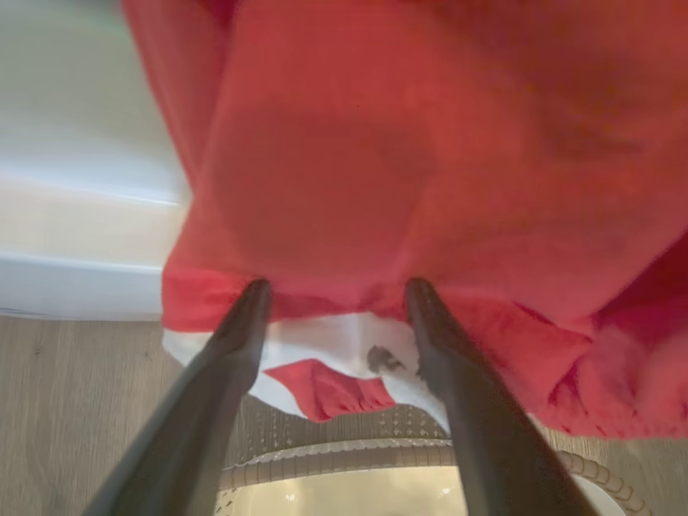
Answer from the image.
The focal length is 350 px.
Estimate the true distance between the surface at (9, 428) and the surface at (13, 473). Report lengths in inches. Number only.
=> 1.7
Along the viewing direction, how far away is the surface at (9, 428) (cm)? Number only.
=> 33.7
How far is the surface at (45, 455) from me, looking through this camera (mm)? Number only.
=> 327
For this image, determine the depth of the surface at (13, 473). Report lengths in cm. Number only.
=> 32.1
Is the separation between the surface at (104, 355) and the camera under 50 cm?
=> yes
